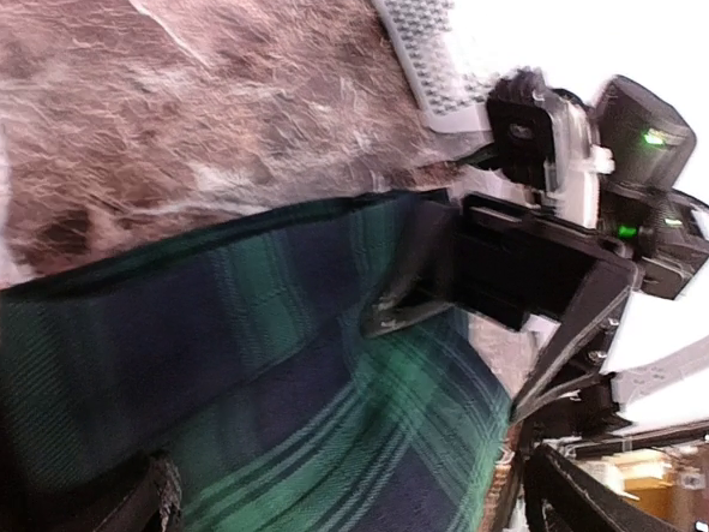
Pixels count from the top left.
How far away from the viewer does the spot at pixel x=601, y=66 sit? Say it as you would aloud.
Thirty-four centimetres
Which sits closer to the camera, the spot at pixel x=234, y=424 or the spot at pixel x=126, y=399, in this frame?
The spot at pixel x=126, y=399
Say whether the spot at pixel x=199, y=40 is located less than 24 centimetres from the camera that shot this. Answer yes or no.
Yes
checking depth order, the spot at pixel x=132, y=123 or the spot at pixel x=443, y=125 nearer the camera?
The spot at pixel x=132, y=123
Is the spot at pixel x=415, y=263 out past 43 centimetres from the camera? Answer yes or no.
No
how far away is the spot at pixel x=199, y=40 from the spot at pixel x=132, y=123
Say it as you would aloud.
Six centimetres
